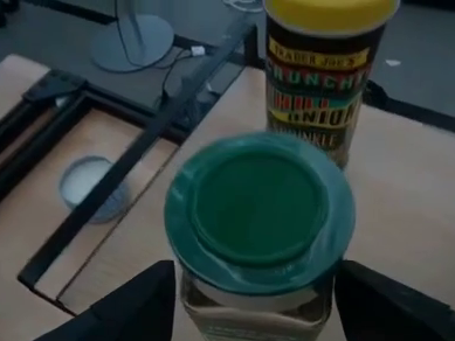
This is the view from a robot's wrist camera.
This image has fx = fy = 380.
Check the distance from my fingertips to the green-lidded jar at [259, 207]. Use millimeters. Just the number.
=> 29
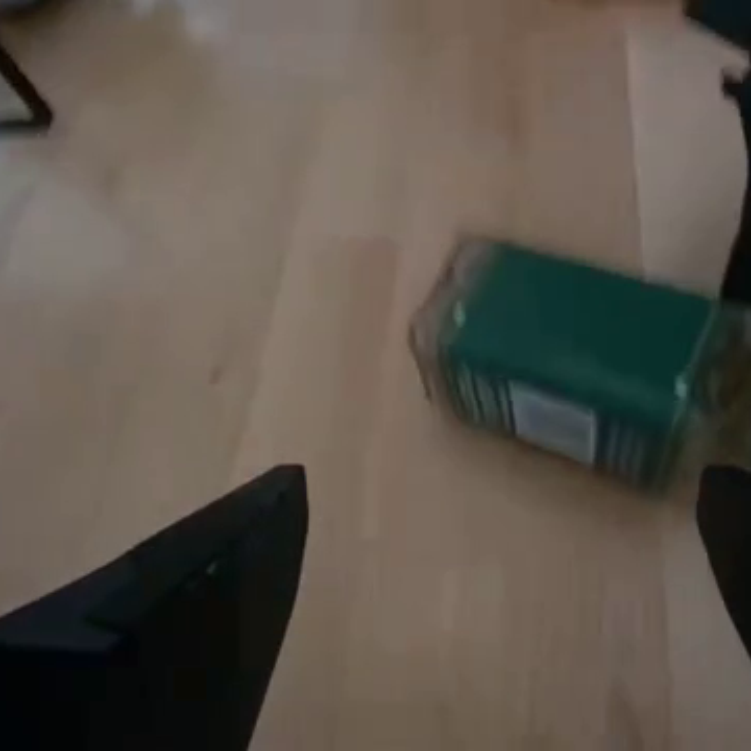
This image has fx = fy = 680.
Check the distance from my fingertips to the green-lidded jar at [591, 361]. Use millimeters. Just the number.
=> 65
